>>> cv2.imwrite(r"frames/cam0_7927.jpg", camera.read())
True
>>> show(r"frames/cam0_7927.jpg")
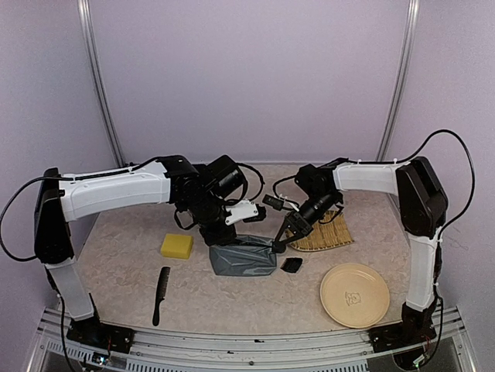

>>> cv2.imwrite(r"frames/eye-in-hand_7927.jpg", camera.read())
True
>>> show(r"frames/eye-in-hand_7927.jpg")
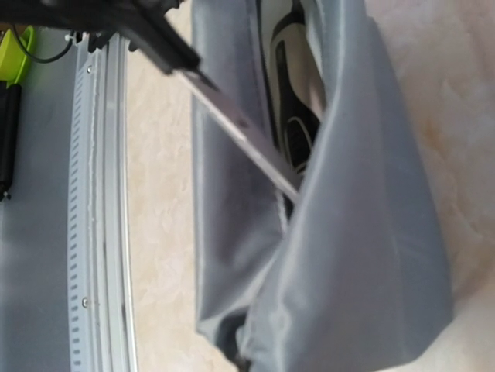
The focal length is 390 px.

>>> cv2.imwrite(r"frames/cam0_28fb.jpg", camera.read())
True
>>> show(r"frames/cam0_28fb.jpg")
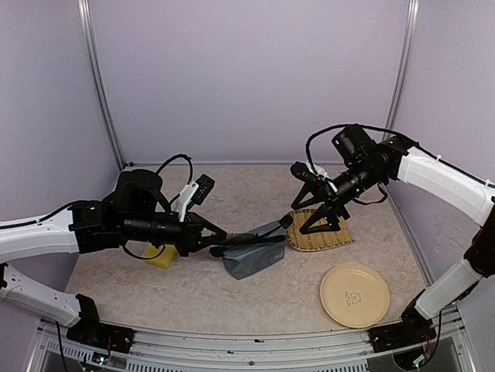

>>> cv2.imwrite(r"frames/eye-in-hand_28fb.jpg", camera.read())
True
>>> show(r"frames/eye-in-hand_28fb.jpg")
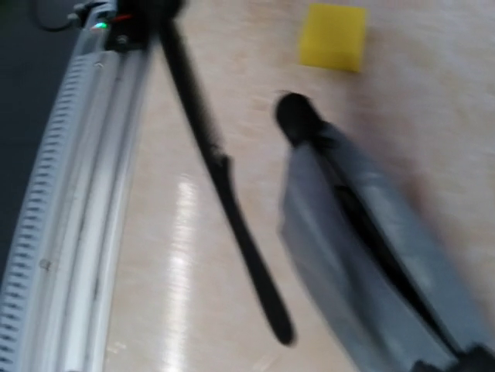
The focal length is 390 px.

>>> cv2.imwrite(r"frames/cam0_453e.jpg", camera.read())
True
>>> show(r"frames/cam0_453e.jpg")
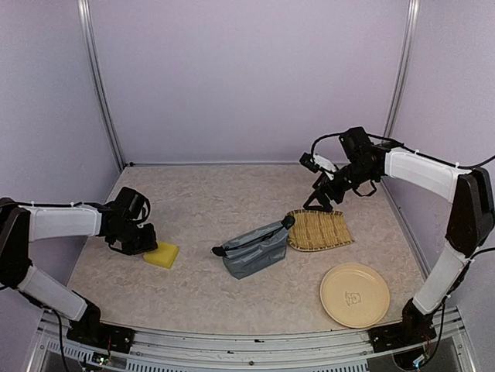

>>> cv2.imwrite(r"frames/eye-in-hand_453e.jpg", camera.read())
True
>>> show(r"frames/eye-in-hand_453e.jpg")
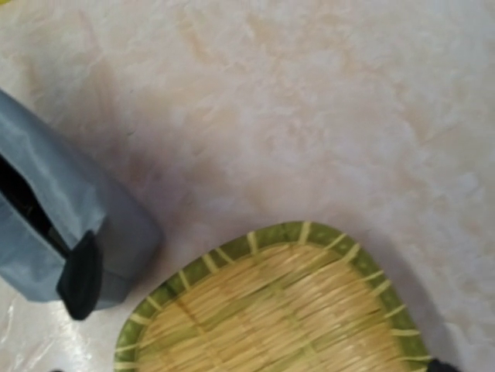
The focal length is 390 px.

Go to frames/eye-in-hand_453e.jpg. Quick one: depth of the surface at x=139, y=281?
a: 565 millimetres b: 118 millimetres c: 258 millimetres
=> c
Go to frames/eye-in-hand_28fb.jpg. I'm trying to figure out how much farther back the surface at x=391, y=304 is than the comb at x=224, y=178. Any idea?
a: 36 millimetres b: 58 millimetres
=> b
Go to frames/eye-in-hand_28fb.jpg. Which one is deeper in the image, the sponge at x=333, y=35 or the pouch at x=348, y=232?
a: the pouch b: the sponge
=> b
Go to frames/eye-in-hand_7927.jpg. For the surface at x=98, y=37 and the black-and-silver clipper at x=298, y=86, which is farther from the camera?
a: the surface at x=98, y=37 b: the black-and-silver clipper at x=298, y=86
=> a
